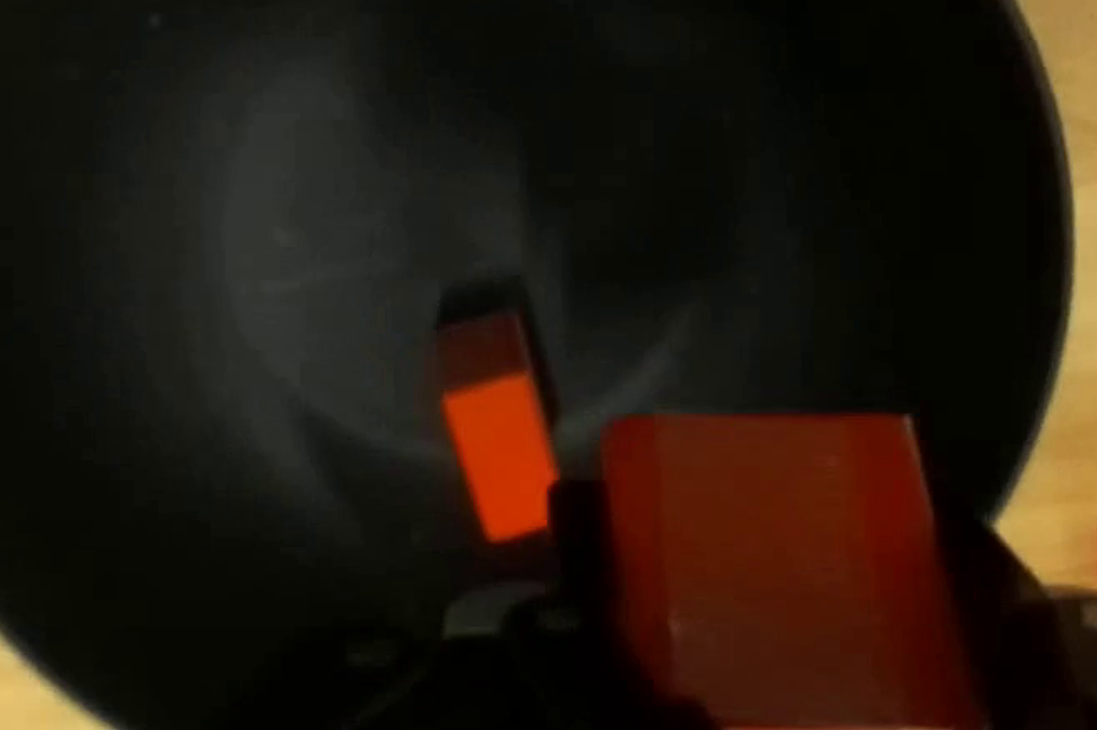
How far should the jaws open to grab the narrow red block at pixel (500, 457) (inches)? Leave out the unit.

0.7

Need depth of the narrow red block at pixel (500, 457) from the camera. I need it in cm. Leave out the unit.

22.1

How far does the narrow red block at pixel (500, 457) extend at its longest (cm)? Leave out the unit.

4.2

